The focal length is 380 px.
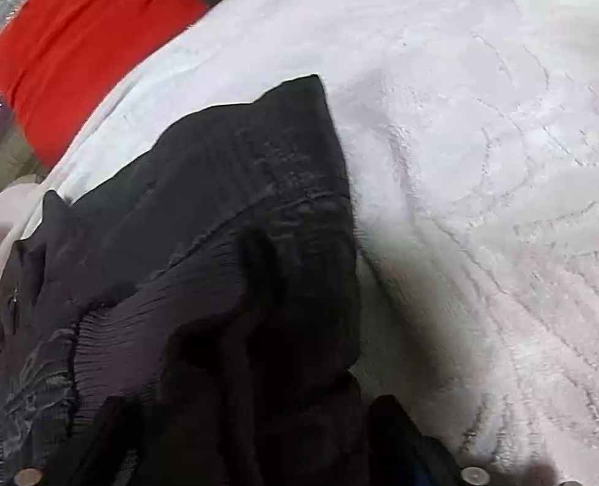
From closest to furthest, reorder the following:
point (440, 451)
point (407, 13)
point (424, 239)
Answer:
point (440, 451) → point (424, 239) → point (407, 13)

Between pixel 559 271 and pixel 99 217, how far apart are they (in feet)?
0.805

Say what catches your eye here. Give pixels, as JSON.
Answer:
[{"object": "jacket", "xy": [228, 247]}]

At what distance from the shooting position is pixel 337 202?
0.389 feet

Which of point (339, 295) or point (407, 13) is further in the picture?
point (407, 13)

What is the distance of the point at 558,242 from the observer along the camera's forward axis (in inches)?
4.01

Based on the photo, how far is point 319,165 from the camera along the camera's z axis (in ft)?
0.412

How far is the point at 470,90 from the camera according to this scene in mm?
147

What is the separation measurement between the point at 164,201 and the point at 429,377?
0.415 ft

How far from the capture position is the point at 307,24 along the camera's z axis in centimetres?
25.0

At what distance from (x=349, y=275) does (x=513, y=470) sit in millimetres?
77

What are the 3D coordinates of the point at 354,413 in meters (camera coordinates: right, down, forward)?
(0.016, 0.047, 0.098)

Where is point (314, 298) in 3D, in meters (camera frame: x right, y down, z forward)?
(0.004, 0.016, 0.107)

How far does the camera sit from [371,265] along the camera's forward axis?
0.135 meters

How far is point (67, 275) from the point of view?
20.9 cm

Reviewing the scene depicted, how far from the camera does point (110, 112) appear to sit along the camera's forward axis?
410 millimetres

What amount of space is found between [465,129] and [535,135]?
0.030m

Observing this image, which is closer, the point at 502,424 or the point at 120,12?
the point at 502,424
